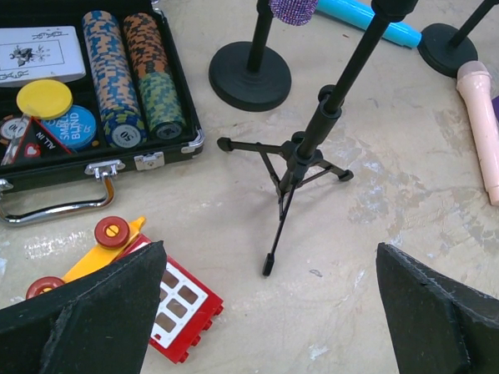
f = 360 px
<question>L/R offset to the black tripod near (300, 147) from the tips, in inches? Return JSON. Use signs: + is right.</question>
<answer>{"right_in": 0.7}</answer>
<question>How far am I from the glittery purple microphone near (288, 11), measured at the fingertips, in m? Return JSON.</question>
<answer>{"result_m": 0.213}</answer>
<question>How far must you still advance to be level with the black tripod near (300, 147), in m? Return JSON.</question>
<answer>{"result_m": 0.161}</answer>
